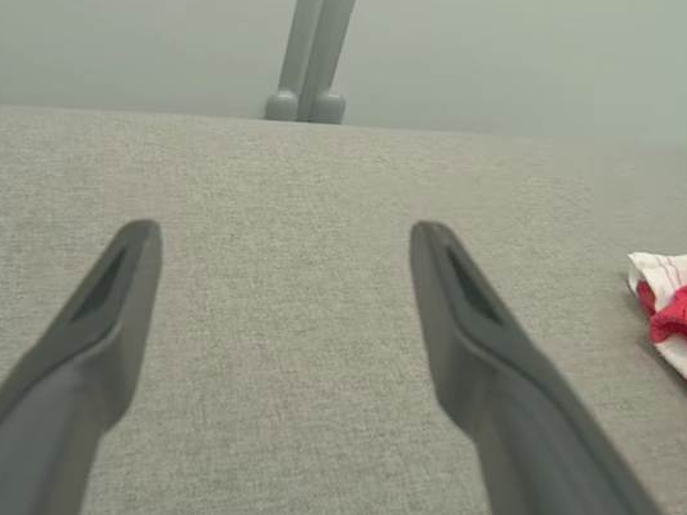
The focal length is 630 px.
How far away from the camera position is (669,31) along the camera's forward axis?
2.685 ft

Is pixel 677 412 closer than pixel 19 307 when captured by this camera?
No

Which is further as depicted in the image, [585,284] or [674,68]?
[674,68]

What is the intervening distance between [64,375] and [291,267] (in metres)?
0.202

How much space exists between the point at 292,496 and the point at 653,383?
17.4 centimetres

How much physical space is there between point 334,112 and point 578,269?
45.7cm

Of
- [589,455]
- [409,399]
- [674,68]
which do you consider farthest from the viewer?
[674,68]

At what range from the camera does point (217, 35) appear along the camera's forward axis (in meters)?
0.621

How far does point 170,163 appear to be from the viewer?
32.2 cm

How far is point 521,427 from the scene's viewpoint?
0.258 feet

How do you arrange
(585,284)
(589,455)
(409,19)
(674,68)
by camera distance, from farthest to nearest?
1. (674,68)
2. (409,19)
3. (585,284)
4. (589,455)

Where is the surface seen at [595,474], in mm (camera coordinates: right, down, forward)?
(27, 23, 72)

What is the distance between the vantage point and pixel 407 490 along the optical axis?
213 mm

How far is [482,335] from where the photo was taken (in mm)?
89

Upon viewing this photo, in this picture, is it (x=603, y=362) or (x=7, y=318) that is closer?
(x=7, y=318)

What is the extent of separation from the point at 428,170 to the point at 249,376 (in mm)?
208

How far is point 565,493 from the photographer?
72 millimetres

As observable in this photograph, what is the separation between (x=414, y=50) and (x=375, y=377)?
0.563m

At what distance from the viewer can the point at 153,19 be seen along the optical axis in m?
0.588

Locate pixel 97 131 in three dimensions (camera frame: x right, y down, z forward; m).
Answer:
(-0.140, -0.071, 0.336)

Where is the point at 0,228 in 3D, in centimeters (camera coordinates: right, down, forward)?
(-14.4, -1.2, 24.6)

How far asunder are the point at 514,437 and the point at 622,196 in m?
0.387

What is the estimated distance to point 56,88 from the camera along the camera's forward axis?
600 mm
